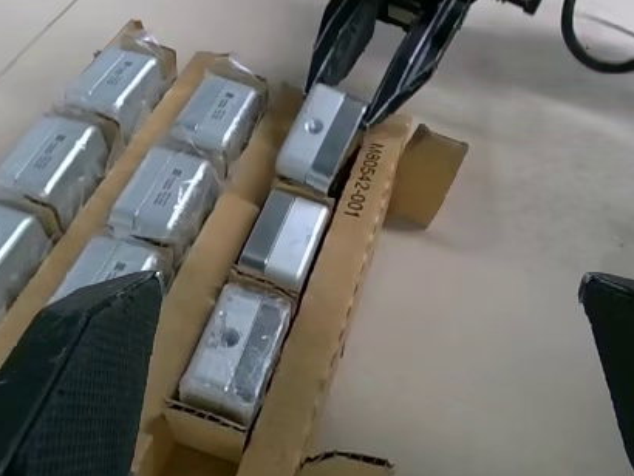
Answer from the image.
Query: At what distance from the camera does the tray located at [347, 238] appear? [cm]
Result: 21.9 cm.
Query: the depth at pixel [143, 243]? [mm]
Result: Pixel [143, 243] sits about 198 mm away.
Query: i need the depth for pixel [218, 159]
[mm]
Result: I'd estimate 225 mm.
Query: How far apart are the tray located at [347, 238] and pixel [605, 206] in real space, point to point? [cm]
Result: The distance is about 15.5 cm.
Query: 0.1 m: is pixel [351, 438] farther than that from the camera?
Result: Yes
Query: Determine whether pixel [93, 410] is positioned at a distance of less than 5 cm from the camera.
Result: No
